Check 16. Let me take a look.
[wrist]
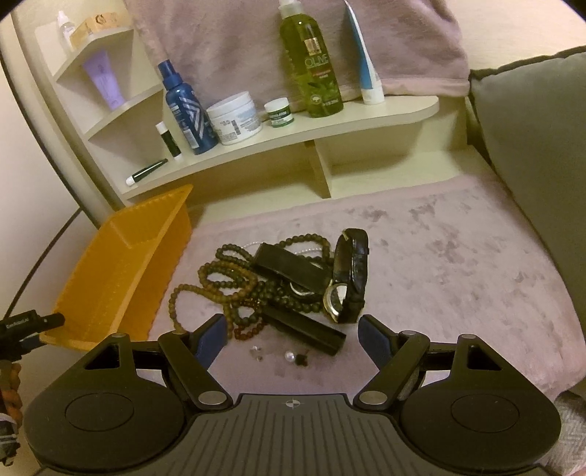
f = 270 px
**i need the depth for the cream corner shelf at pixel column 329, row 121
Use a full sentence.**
As far as I can tell, the cream corner shelf at pixel column 329, row 121 is 300 mm from the camera.

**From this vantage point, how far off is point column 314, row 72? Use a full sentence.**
The estimated depth of point column 314, row 72 from the camera is 277 mm.

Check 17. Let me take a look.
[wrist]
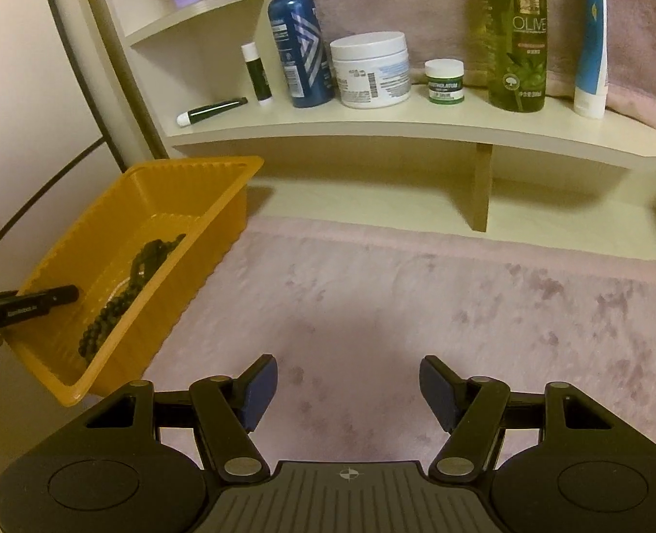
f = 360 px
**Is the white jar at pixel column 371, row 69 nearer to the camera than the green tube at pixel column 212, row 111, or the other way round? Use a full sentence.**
In the depth comparison of the green tube at pixel column 212, row 111 and the white jar at pixel column 371, row 69, the closer one is the white jar.

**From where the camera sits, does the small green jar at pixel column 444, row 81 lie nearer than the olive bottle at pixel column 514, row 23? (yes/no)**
no

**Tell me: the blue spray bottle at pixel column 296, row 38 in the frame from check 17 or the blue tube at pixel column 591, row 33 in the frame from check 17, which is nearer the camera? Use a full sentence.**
Comparing the blue spray bottle at pixel column 296, row 38 in the frame from check 17 and the blue tube at pixel column 591, row 33 in the frame from check 17, the smaller distance from the camera belongs to the blue tube.

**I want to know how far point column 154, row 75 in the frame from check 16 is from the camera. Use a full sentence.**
Point column 154, row 75 in the frame from check 16 appears at a camera distance of 349 mm.

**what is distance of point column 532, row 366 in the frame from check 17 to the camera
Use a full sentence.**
Point column 532, row 366 in the frame from check 17 has a depth from the camera of 203 mm.

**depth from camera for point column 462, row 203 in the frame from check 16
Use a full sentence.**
The camera is separated from point column 462, row 203 in the frame from check 16 by 272 mm.

